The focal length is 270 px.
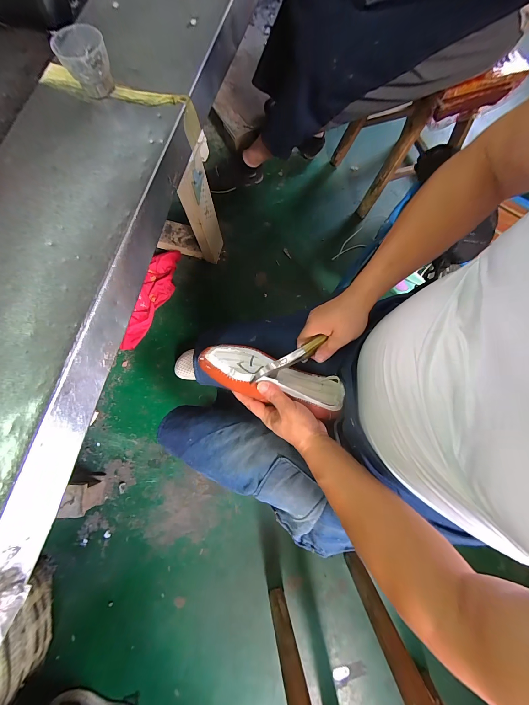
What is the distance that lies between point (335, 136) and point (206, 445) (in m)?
1.30

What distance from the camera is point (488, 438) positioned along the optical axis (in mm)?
194

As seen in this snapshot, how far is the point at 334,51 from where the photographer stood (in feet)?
2.42

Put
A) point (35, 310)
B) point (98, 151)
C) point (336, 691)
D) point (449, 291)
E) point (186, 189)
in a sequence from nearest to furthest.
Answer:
point (449, 291), point (35, 310), point (98, 151), point (186, 189), point (336, 691)

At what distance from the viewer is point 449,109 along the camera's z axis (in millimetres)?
740

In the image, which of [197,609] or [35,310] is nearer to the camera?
[35,310]

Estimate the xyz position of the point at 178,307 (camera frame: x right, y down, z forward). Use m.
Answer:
(-0.342, -0.178, 1.065)

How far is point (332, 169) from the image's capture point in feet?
3.88

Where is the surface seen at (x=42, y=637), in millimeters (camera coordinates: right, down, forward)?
(-681, 877, 820)

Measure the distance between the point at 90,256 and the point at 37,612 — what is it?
3.703 feet

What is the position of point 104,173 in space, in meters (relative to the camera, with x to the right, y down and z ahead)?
(-0.215, -0.240, 0.358)

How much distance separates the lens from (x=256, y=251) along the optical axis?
3.574 feet

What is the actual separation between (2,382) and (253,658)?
110.3 centimetres

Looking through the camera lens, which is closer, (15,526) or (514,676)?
(514,676)

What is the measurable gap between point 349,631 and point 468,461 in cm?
102.5

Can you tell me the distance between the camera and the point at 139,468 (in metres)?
0.94

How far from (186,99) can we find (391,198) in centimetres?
91.6

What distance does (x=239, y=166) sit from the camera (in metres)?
1.12

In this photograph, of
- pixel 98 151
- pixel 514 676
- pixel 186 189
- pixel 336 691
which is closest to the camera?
pixel 514 676

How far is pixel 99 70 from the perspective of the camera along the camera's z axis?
357 millimetres

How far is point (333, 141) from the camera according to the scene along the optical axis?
113.1cm

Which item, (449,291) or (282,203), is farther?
(282,203)

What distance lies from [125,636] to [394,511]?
3.557 ft
